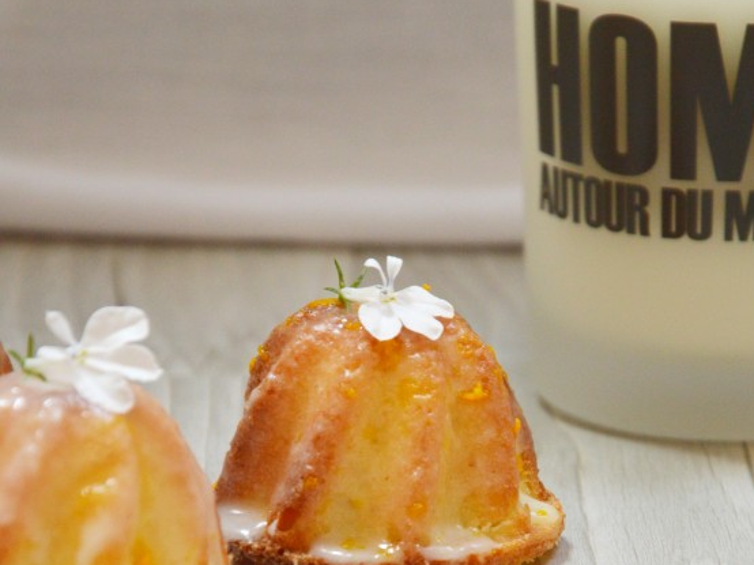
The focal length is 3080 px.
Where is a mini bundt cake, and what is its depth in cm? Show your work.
Pixel: (381, 458)
Endpoints: (238, 425), (557, 500)
Span in the image = √((557 - 238)² + (500 - 425)²) = 328 px
Actual span ≈ 6.2 cm
Distance = focal length · actual span / span in the image = 3080 · 6.2 / 328 = 58.2 cm
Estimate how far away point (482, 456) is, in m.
0.588
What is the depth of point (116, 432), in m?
0.537
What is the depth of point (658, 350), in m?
0.659
